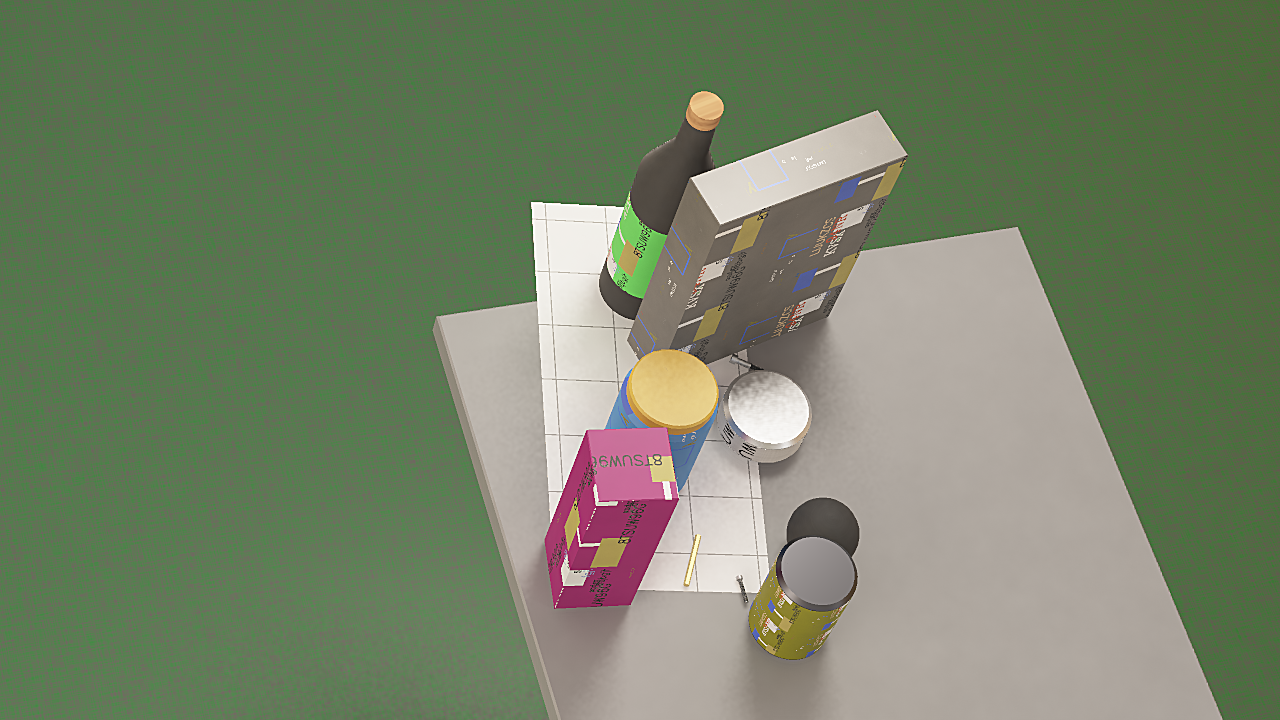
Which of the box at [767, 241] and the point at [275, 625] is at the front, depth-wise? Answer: the box at [767, 241]
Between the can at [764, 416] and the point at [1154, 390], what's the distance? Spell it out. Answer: one hundred twenty-one centimetres
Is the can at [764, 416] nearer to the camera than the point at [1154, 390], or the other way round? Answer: the can at [764, 416]
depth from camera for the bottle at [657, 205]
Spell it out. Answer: two hundred fifty-four centimetres
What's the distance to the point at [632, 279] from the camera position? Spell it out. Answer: two hundred sixty-four centimetres
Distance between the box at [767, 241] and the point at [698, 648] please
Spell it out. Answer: thirty-seven centimetres
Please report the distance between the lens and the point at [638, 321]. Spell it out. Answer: two hundred sixty-four centimetres
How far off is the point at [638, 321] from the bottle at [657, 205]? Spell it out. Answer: fifteen centimetres
